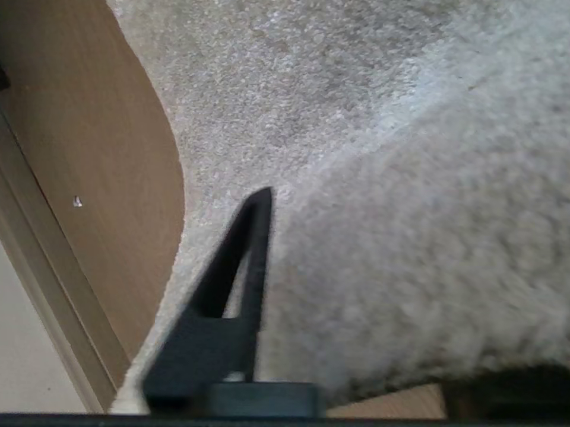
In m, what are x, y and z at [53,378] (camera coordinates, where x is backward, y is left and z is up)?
(-0.527, 0.309, -0.221)

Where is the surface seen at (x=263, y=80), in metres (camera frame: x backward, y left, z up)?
(-0.189, 0.010, 0.066)

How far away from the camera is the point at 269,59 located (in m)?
0.191

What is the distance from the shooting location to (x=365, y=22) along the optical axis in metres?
0.161

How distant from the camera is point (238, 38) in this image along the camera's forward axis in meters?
0.207

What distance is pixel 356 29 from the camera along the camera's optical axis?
0.160 m

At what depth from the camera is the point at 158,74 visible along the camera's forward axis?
257 millimetres

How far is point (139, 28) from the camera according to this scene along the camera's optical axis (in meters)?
0.257

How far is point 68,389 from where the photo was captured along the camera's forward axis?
0.530 meters

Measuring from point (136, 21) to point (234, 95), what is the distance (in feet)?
0.366

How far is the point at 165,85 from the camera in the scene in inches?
10.00

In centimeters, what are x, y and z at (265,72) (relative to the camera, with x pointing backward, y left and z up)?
(-19.0, 0.9, 7.0)

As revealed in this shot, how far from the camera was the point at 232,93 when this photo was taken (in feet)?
0.670

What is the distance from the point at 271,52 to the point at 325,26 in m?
0.032
